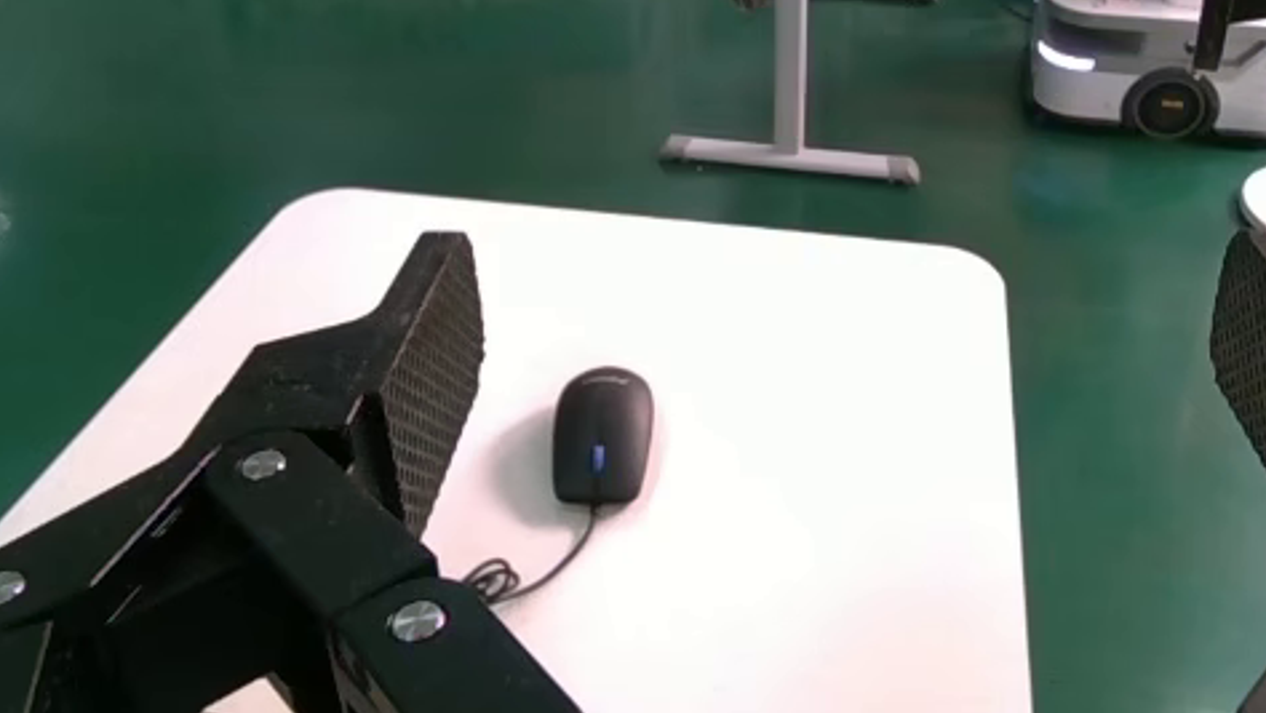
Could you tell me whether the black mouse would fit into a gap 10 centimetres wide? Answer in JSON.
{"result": true}
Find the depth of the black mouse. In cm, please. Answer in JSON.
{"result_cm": 67.9}
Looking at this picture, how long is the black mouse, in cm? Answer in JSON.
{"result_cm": 8.0}
